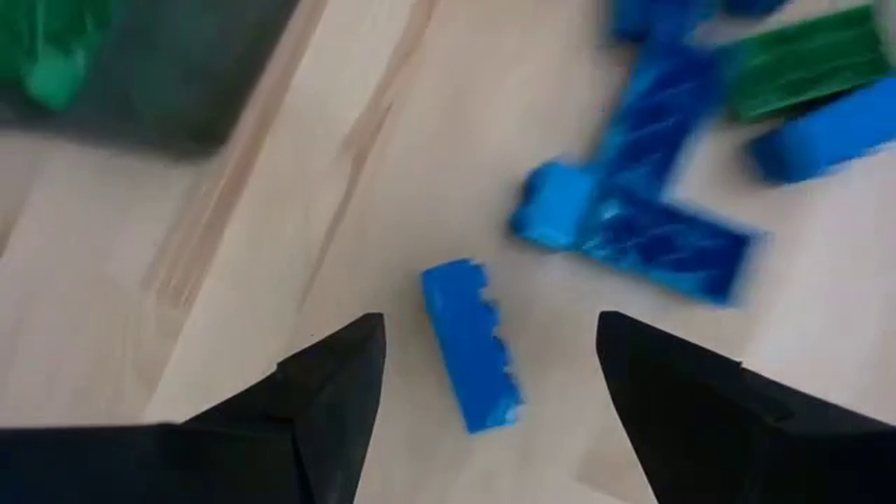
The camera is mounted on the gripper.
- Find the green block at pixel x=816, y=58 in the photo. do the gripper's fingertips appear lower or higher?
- Lower.
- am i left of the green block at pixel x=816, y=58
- Yep.
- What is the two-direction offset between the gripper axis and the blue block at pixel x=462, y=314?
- Left: 0.2 inches, down: 1.2 inches.
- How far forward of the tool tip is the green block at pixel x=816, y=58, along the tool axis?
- 4.1 inches.
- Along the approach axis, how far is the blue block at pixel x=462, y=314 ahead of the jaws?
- 2.5 inches.
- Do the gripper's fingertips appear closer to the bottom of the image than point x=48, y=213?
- Yep.
